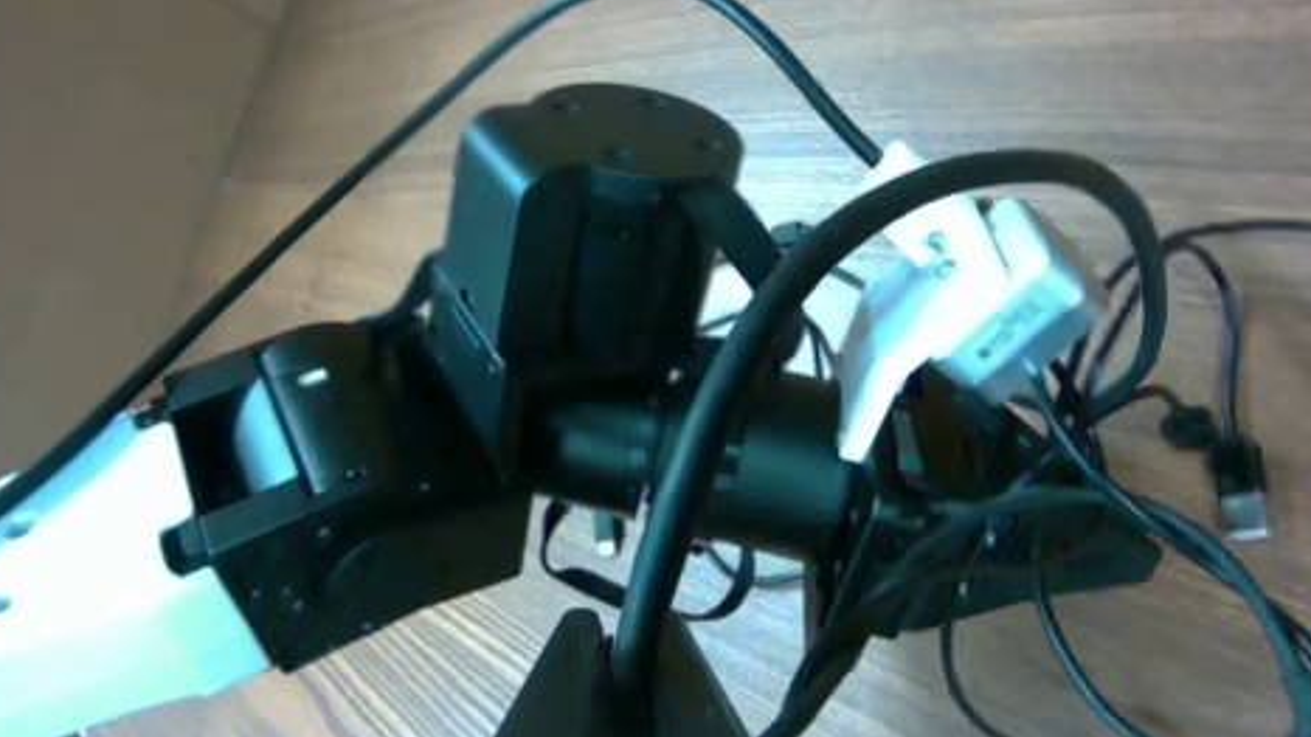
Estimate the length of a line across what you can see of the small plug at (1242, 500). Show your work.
True size ≈ 3.2 cm
Edge pixels: (1230, 439), (1250, 538)
Apparent size = √((1250 - 1230)² + (538 - 439)²) = 101 px
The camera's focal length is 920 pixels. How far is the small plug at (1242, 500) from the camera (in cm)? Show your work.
Depth = focal length × true size / apparent size = 920 × 3.2 / 101 = 29.1 cm
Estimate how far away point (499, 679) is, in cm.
48.6
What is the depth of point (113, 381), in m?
0.877
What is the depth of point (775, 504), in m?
0.238
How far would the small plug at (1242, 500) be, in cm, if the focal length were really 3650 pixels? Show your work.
Depth = focal length × true size / apparent size = 3650 × 3.2 / 101 = 115.6 cm
